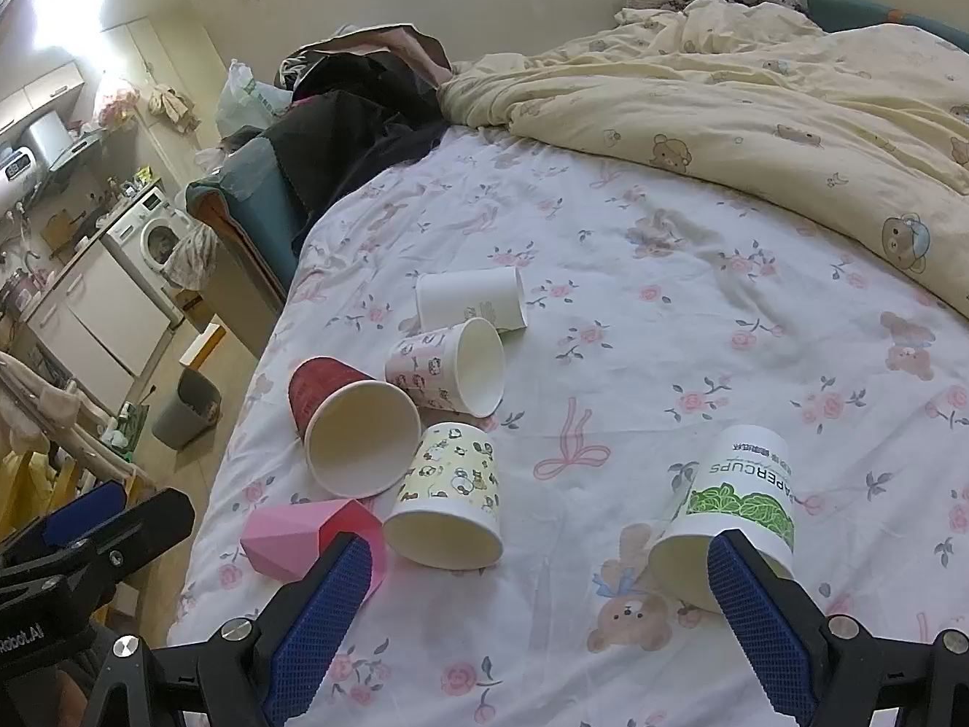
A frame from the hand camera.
Question: If a box is put right beside the green-printed cup near (741, 488) on its left-hand side in the picture, is it horizontally closer to the yellow cartoon cup near (445, 514) than the green-printed cup near (741, 488) is?
Answer: Yes

Question: In pixel coordinates, is x of the yellow cartoon cup near (445, 514) minus x of the green-printed cup near (741, 488) positive or negative?
Answer: Negative

